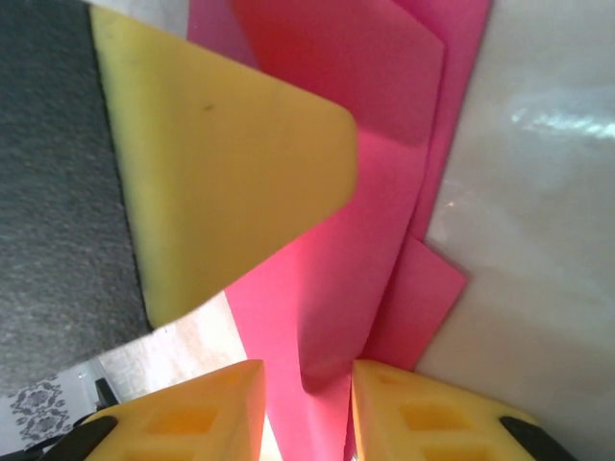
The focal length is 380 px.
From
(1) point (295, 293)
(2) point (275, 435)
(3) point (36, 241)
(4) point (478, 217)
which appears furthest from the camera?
(2) point (275, 435)

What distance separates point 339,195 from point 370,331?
0.122ft

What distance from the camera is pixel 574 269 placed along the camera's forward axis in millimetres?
54

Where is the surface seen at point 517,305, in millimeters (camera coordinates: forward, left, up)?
(61, -34, -12)

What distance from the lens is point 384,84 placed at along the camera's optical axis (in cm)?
7.0

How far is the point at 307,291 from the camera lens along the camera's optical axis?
101mm

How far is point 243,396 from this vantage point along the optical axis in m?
0.07

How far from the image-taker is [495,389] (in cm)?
6.8

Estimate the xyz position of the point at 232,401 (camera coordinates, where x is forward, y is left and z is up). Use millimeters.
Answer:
(69, 14, -31)

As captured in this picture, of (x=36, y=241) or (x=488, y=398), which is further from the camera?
(x=488, y=398)

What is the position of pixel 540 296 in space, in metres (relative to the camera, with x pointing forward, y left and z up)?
(0.058, -0.036, -0.010)

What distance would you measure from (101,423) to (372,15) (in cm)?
8.5

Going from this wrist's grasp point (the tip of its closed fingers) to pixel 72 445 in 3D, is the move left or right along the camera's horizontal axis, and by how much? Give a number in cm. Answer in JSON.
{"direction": "left", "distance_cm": 3.6}

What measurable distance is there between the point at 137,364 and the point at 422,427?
0.28 meters

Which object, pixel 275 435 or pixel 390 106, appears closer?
pixel 390 106

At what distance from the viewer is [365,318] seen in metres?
0.09

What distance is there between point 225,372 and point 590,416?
0.07 meters

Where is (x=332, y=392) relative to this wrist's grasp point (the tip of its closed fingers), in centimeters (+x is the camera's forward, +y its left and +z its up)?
(0.9, -0.6, -0.7)

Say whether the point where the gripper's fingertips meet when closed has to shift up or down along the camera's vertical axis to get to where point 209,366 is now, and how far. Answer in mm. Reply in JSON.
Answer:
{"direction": "down", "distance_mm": 27}

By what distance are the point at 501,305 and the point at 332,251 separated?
39 millimetres

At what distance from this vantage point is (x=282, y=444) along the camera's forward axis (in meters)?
0.13

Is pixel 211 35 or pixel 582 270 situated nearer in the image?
pixel 582 270

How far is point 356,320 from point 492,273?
0.04 m

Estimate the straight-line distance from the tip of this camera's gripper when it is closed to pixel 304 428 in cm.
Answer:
3.8

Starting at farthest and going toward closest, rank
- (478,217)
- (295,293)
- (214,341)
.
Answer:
(214,341) → (295,293) → (478,217)

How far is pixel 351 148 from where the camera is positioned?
7.0 cm

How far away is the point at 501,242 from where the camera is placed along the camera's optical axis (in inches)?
2.41
